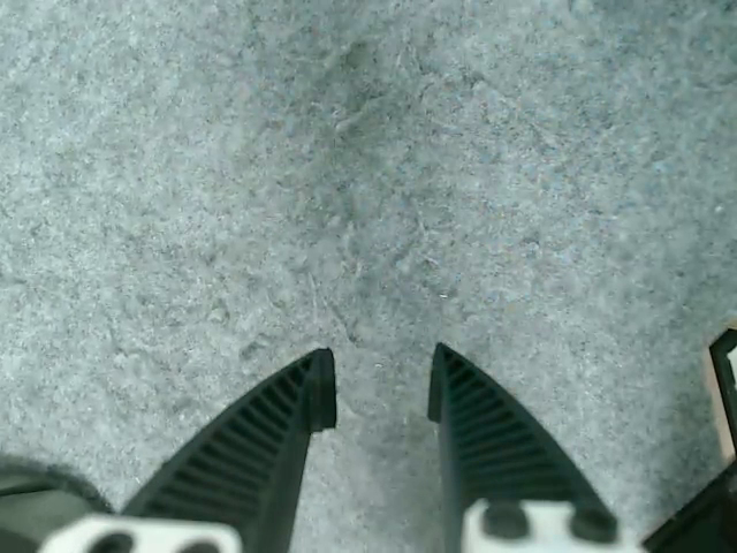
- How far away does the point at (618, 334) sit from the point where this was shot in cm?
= 25.4
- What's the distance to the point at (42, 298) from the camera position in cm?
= 27.1
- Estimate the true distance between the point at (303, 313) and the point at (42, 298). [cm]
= 13.7
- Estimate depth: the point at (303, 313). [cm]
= 26.3
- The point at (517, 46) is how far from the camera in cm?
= 23.9
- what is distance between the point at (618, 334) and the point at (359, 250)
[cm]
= 13.3
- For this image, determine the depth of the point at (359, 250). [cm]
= 25.6
